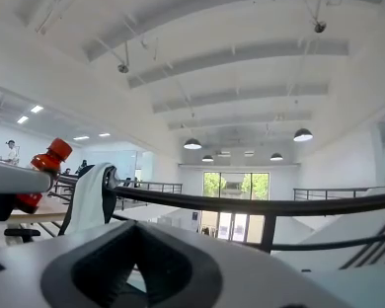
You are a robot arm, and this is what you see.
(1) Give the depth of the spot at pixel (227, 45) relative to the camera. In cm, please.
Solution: 280.0 centimetres
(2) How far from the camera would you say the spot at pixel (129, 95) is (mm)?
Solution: 3883 millimetres
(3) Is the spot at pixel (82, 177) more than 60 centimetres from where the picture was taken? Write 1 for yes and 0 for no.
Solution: 1
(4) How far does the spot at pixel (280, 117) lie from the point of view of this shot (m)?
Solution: 4.988 metres
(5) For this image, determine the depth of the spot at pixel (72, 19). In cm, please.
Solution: 145.3 centimetres
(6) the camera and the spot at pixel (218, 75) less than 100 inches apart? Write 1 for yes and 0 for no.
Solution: 0
